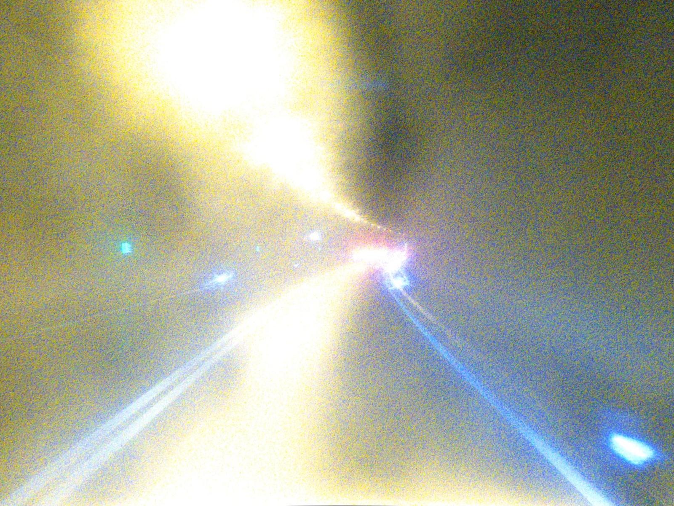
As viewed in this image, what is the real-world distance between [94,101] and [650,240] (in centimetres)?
1321

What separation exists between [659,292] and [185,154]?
2057cm

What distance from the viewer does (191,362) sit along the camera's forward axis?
8905 mm

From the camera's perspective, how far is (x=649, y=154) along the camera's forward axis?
296 inches

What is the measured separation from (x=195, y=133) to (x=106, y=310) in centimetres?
747

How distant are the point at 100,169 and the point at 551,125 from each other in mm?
13042

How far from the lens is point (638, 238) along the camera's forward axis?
310 inches

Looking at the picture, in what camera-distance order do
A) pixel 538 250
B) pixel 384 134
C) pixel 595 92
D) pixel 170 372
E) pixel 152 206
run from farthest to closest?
pixel 152 206, pixel 384 134, pixel 538 250, pixel 595 92, pixel 170 372

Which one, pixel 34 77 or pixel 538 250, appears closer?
pixel 538 250

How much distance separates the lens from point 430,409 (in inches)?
265

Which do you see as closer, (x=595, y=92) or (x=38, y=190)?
(x=595, y=92)

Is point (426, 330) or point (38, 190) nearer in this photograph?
point (426, 330)

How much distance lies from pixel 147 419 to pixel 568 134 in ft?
23.4

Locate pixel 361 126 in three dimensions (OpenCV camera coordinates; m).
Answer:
(0.76, -3.69, 20.82)

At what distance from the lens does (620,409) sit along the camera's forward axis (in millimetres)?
6180

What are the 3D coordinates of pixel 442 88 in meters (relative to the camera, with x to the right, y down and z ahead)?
(2.41, -3.57, 15.52)

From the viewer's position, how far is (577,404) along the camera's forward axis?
6.34 m

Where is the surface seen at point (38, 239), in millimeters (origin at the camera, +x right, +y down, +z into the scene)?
(-6941, -302, 15846)

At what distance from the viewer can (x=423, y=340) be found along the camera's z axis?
11.7m

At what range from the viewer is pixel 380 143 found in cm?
2384

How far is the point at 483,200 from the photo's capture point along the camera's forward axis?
658 inches

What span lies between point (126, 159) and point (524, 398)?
16675mm

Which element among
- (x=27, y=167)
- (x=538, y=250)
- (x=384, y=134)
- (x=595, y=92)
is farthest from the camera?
(x=384, y=134)
